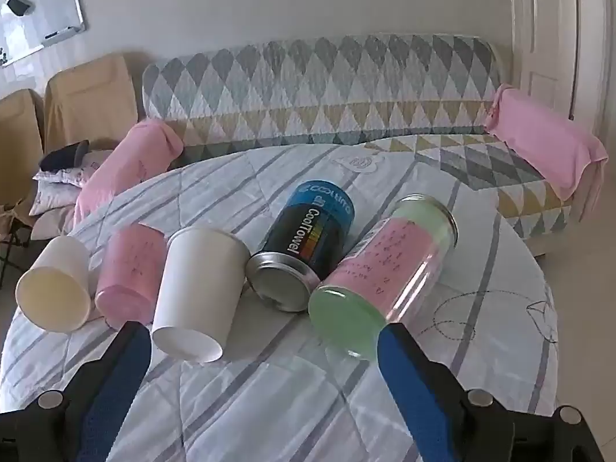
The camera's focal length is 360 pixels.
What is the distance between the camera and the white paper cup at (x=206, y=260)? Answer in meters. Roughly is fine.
Depth: 0.26 m.
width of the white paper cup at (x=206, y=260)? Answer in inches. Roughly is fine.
Best guess: 2 in.
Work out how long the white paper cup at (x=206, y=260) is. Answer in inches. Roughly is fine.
Approximately 4 in.
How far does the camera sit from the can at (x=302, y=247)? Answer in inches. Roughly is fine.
10 in or so.
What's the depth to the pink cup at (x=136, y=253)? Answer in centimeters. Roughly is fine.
Around 29 cm.
